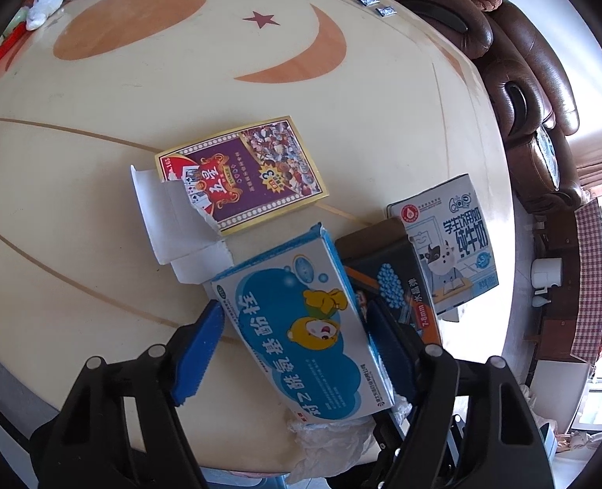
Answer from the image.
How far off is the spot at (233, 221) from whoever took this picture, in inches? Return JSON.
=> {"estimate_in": 4.7}
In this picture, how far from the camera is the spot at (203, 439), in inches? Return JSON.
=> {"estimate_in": 4.5}
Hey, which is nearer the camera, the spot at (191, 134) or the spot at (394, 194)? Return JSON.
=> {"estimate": "spot at (191, 134)"}
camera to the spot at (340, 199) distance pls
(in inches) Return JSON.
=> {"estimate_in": 6.6}
